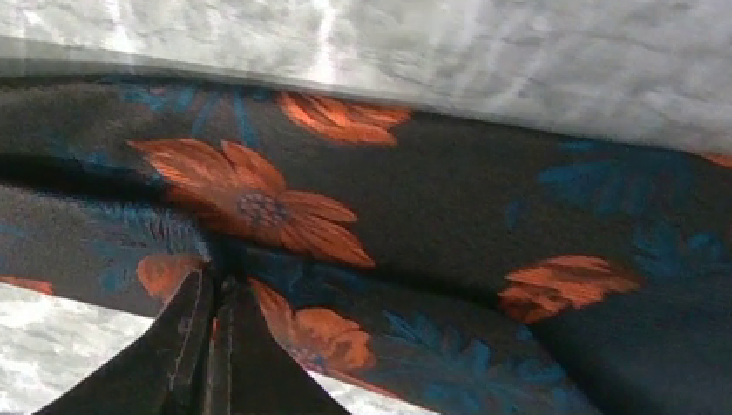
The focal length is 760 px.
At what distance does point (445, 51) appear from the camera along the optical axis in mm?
105

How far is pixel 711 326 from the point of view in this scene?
125 millimetres

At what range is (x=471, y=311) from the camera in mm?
133

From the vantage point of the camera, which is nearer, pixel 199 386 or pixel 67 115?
pixel 199 386

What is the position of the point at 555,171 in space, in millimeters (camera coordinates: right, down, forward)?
(26, -5, 111)

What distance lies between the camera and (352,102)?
114 millimetres

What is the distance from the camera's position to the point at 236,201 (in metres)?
0.13

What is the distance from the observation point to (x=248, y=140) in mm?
118

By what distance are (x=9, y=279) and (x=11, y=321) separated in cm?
4.4

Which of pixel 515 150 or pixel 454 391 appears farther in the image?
pixel 454 391

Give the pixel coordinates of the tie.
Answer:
(471, 189)

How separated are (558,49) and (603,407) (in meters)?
0.07

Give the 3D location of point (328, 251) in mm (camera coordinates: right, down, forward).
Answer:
(-7, 8, 135)

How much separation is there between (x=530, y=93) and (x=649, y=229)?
0.088ft

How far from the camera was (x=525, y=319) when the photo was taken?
13.5 cm

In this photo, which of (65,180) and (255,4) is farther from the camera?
(65,180)

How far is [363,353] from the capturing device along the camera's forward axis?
15.0cm
